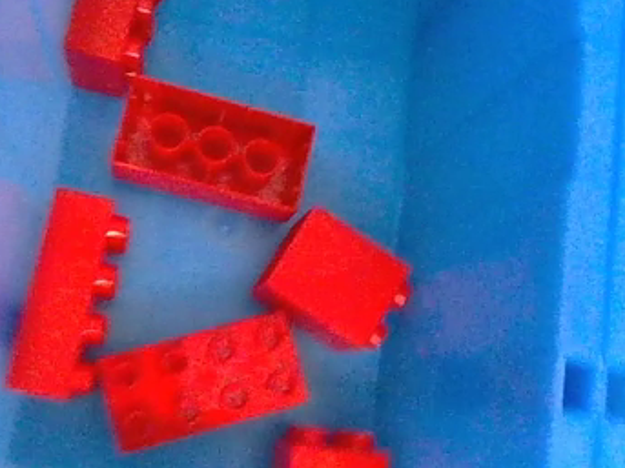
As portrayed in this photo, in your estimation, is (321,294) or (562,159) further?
(321,294)

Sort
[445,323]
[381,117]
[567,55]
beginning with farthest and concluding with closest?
1. [381,117]
2. [445,323]
3. [567,55]

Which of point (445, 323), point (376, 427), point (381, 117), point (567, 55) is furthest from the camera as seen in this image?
point (381, 117)

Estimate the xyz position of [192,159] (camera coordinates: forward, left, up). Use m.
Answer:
(0.241, 0.041, 0.025)

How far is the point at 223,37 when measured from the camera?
0.886 ft

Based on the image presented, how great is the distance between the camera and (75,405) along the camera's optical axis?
0.232 metres

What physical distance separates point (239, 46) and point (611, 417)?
18.1 centimetres

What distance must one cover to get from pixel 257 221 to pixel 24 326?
9.2 cm

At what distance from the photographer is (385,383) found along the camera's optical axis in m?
0.250

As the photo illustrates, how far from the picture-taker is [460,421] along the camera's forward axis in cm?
19.4

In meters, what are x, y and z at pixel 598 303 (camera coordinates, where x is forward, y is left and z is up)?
(0.164, -0.063, -0.016)

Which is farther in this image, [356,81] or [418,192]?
[356,81]

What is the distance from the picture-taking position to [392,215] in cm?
26.8

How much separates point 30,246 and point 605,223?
0.518 feet

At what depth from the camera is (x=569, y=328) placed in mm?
161

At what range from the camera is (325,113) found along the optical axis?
0.898ft

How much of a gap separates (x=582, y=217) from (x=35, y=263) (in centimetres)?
15.9

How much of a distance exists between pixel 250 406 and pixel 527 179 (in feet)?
0.357

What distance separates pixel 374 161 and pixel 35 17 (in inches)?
5.20

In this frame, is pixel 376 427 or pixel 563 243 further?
pixel 376 427

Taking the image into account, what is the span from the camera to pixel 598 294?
0.539 ft

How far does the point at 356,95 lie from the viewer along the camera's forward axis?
0.911 feet

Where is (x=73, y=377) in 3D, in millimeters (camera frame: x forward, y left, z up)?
(205, 71, -43)
